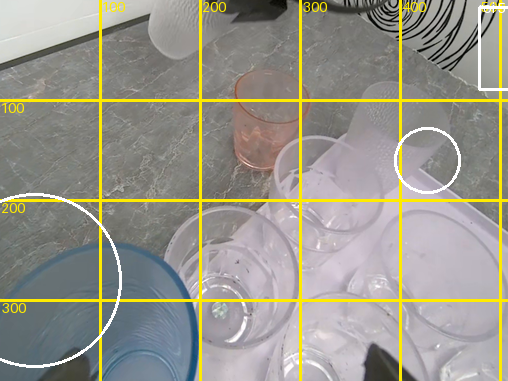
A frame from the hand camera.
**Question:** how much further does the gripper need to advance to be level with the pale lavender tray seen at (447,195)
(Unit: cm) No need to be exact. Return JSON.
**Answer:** {"estimate_cm": 25}

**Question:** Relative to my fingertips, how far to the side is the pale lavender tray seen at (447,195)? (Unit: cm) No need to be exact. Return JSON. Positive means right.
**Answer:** {"right_cm": 24}

